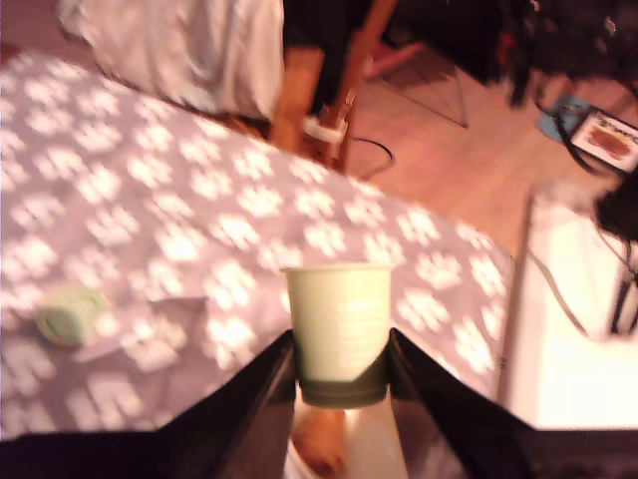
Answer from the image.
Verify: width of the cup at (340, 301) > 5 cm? No.
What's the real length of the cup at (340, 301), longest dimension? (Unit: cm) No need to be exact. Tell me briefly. Lengthwise, the cup at (340, 301) comes in at around 4 cm.
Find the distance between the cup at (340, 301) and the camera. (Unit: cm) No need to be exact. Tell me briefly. The cup at (340, 301) appears at a camera distance of 11 cm.
